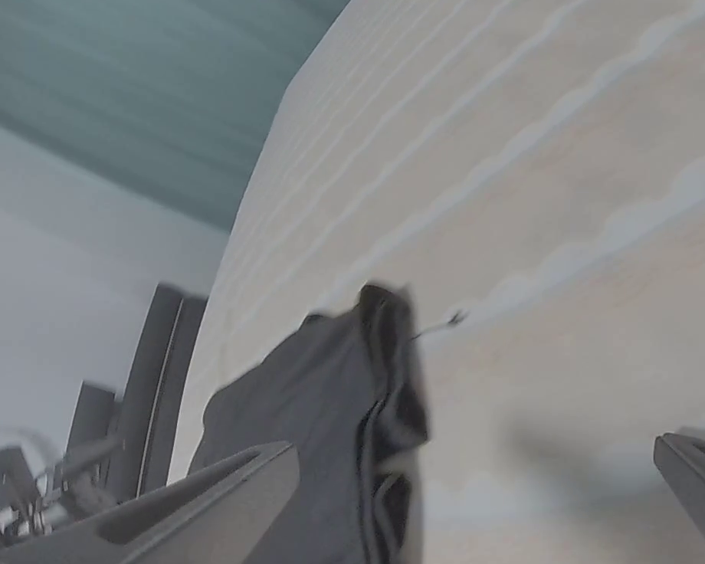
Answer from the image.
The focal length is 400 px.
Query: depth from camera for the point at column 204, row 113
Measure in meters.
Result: That's 1.9 m.
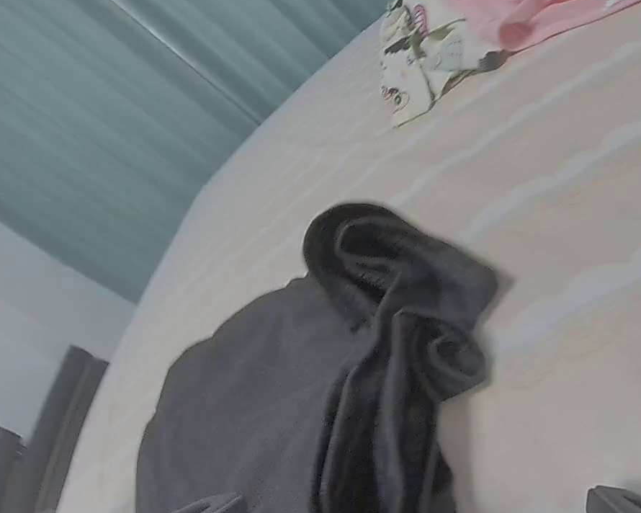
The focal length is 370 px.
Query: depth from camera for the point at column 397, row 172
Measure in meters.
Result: That's 0.3 m.
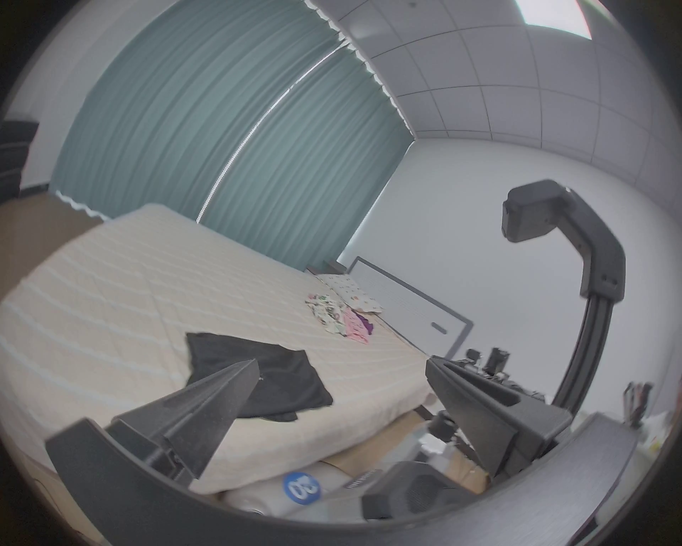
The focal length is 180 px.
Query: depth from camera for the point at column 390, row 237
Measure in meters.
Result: That's 2.1 m.
